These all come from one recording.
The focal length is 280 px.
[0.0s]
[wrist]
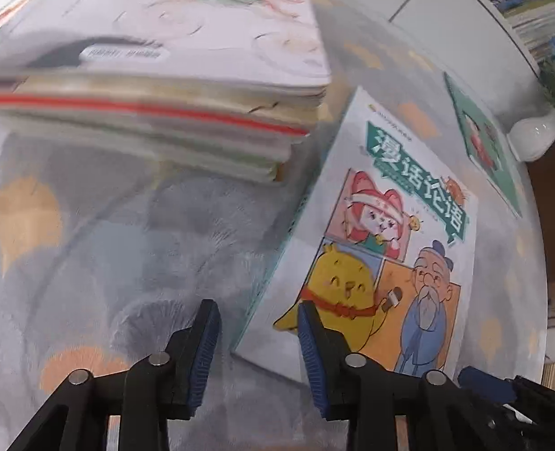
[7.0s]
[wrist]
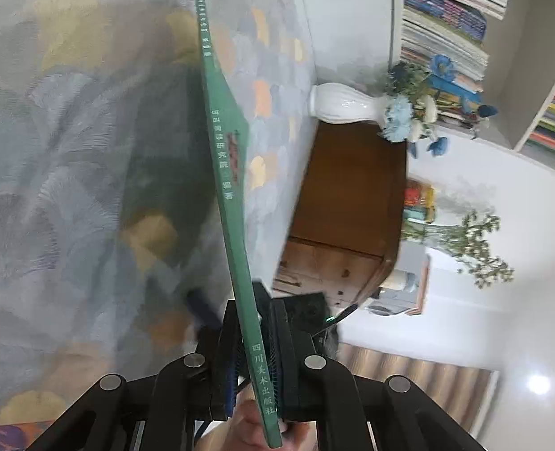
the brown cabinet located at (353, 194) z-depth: 23 inches
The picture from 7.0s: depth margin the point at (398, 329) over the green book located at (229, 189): 58 inches
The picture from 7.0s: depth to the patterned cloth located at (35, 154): 3 inches
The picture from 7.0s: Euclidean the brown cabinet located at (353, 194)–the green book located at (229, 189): 21 inches
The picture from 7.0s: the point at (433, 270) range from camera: 62 inches
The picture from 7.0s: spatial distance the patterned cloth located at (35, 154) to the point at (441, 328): 77 inches
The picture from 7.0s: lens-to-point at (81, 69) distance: 4 inches
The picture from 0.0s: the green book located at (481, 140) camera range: 13 inches
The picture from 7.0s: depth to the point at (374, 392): 3 inches
